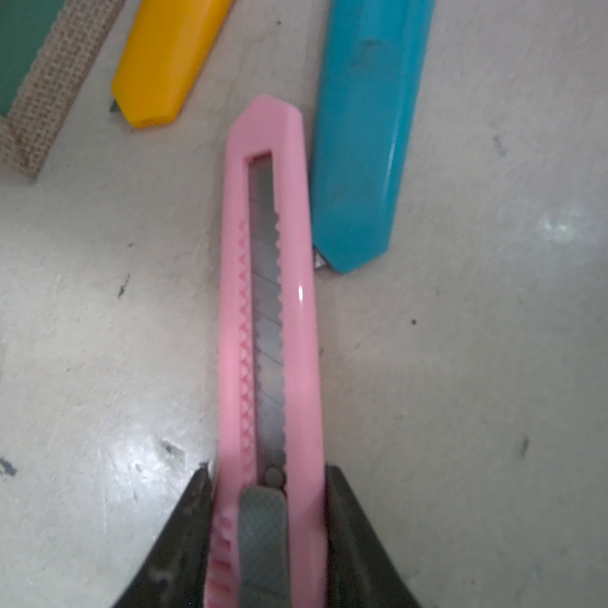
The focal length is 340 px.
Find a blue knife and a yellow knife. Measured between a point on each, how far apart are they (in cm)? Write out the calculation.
Blue knife: pixel (360, 130), depth ≈ 9.5 cm
Yellow knife: pixel (165, 63), depth ≈ 10.5 cm
Difference in the image plane ≈ 6.2 cm
Depth difference = 10.5 − 9.5 = 1.0 cm
Straight-line distance = √(difference in the image plane² + depth difference²) = √(6.2² + 1.0²) = 6.3 cm
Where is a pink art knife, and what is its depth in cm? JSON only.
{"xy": [271, 314], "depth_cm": 9.4}
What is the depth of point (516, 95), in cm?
10.1
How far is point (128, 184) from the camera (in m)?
0.114
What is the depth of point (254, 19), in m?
0.111
